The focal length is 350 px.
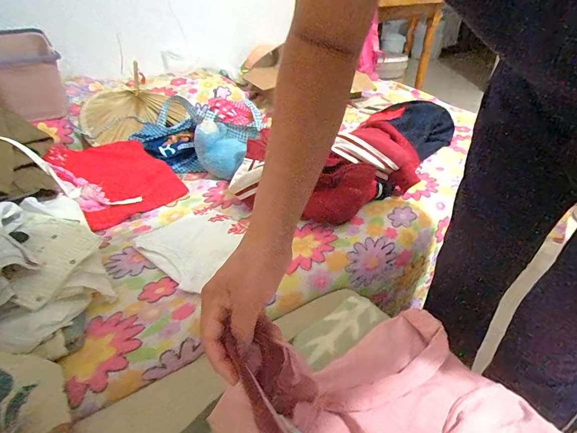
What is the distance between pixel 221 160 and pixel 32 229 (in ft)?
1.407

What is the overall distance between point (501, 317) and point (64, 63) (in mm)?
1342

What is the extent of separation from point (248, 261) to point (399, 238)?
0.494 metres

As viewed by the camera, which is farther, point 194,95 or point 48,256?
point 194,95

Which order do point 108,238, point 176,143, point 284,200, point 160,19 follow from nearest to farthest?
point 284,200
point 108,238
point 176,143
point 160,19

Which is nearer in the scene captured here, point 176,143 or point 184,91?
point 176,143

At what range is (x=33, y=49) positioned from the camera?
1068mm

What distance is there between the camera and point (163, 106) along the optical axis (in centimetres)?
103.7

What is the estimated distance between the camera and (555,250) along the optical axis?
460 mm

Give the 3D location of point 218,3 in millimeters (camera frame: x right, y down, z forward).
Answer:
(-276, -834, 1361)

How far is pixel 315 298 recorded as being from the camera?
61.3 centimetres

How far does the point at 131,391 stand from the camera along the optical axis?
1.554 feet

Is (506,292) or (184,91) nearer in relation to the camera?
(506,292)

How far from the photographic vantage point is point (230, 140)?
0.930m

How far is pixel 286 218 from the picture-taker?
1.050 ft

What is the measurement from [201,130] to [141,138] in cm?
23.8

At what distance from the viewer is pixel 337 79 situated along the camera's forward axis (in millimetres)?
353

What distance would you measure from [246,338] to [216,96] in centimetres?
100.2

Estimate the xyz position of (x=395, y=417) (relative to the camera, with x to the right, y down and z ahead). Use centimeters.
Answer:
(12.6, 23.6, 40.8)

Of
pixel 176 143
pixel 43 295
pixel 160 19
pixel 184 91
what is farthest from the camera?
pixel 160 19

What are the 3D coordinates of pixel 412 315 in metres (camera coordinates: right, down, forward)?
(0.186, 0.148, 0.517)

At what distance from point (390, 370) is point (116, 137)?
943 millimetres

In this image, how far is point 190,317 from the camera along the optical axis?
53.7 centimetres
